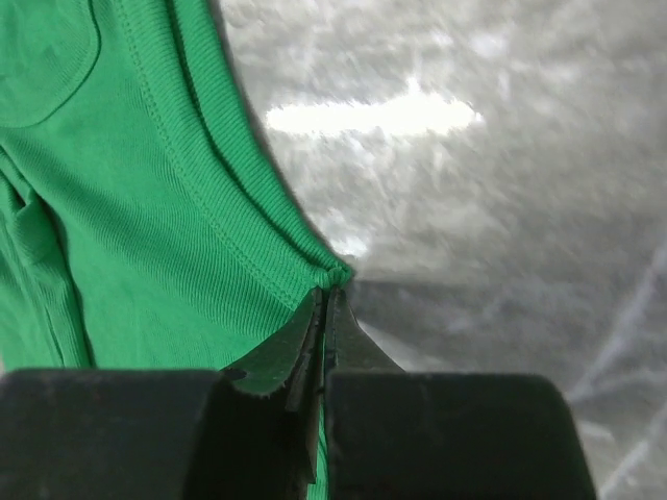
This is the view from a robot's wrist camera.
Between the spot at (342, 35) and the spot at (155, 63), which is nearer the lens? Reply in plain English. Answer: Looking at the spot at (155, 63) and the spot at (342, 35), the camera sits closer to the spot at (342, 35).
Between the spot at (201, 269) and the spot at (517, 151), which is nearer the lens? Reply in plain English. Answer: Looking at the spot at (517, 151) and the spot at (201, 269), the camera sits closer to the spot at (517, 151).
Between the spot at (204, 61) and the spot at (108, 102), which is nearer the lens? Reply in plain English. Answer: Looking at the spot at (108, 102) and the spot at (204, 61), the camera sits closer to the spot at (204, 61).
